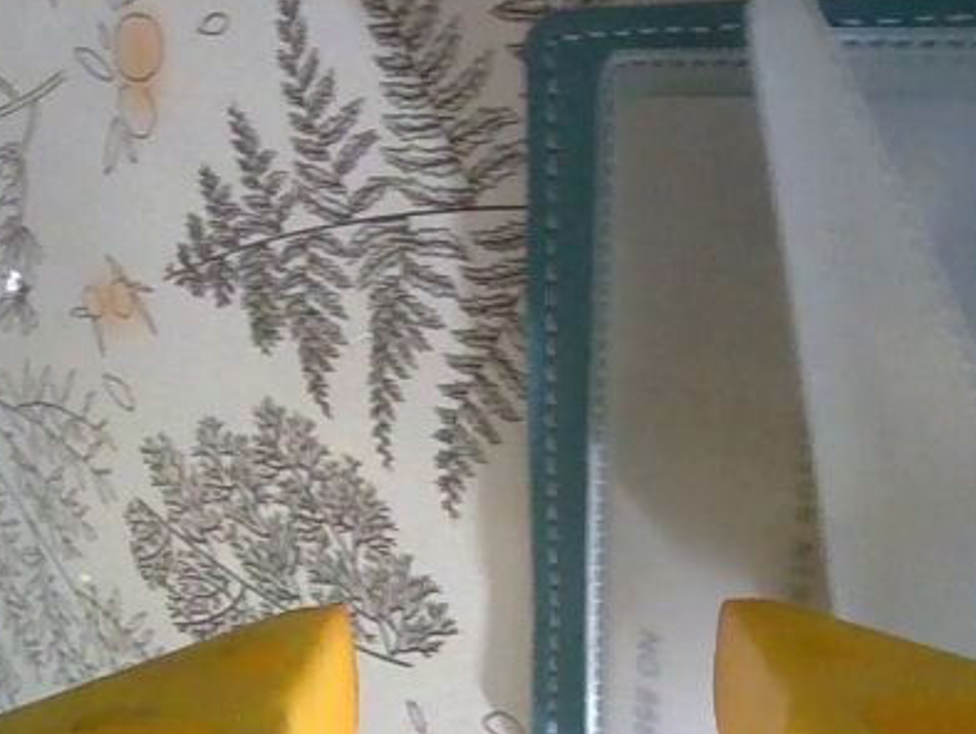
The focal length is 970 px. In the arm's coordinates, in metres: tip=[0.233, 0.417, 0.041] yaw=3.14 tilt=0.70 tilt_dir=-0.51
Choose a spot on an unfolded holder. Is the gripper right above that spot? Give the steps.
Unfolded holder: at (563, 435)
Going straight down, the gripper lands at: (662, 565)
Offset right in the picture ≈ -0.013 m
Offset up in the picture ≈ 0.014 m
Picture right, in the arm's axes = (cos(yaw), sin(yaw)) = (cos(3.14), sin(3.14)) = (-1.000, 0.002)
Picture up, in the arm's axes = (-sin(yaw), cos(yaw)) = (-0.002, -1.000)
Move = offset right × picture right + offset up × picture up = -0.013 × (-1.000, 0.002) + 0.014 × (-0.002, -1.000) = (0.013, -0.014) m
Target = tip + move = (0.233, 0.417) + (0.013, -0.014) = (0.246, 0.403) m
Distance to move = √(0.013² + (-0.014)²) = 0.019 m
Lined up (within 0.02 m)? 0.019 < 0.02, so yes
